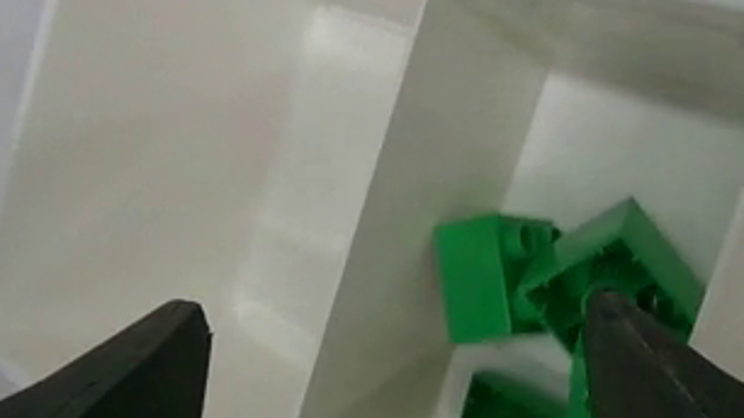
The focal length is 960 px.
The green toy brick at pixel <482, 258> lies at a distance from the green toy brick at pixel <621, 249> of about 0.035 meters.
